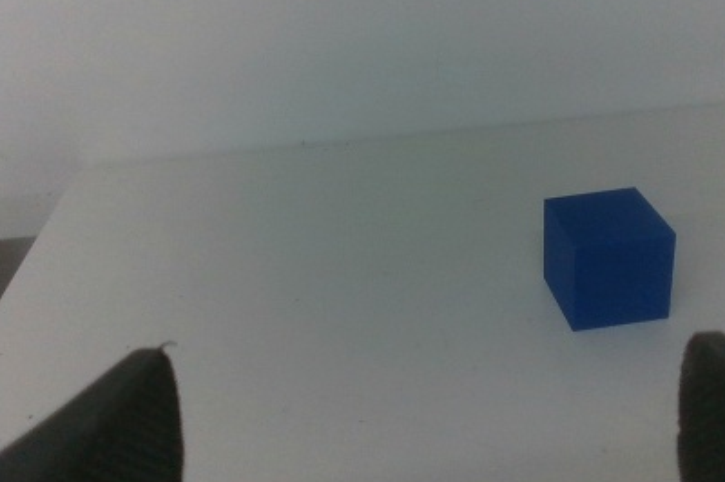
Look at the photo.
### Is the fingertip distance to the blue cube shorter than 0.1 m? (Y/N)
N

